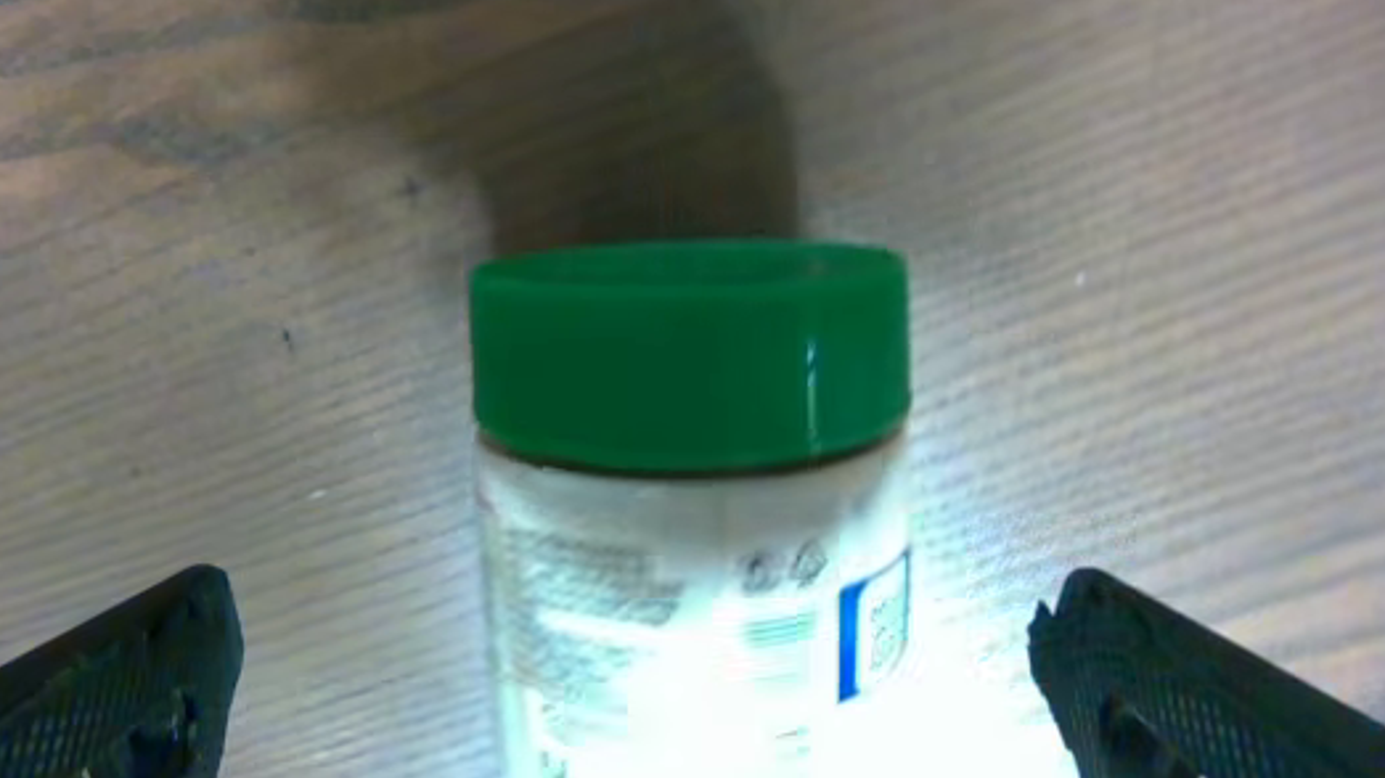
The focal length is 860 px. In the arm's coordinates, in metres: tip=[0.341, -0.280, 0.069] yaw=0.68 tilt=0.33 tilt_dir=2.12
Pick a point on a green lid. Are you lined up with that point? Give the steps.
Green lid: at (700, 355)
Going straight down, the gripper lands at: (624, 587)
Error right in the picture ≈ 0.009 m
Error up in the picture ≈ 0.027 m
Picture right, in the arm's axes = (cos(yaw), sin(yaw)) = (cos(0.68), sin(0.68)) = (0.778, 0.629)
Picture up, in the arm's axes = (-sin(yaw), cos(yaw)) = (-0.629, 0.778)
Move = error right × picture right + error up × picture up = 0.009 × (0.778, 0.629) + 0.027 × (-0.629, 0.778) = (-0.010, 0.027) m
Goal = tip + move = (0.341, -0.280) + (-0.010, 0.027) = (0.331, -0.253) m
Distance to move = √((-0.010)² + 0.027²) = 0.029 m
Lined up (within 0.02 m)? 0.029 ≥ 0.02, so no
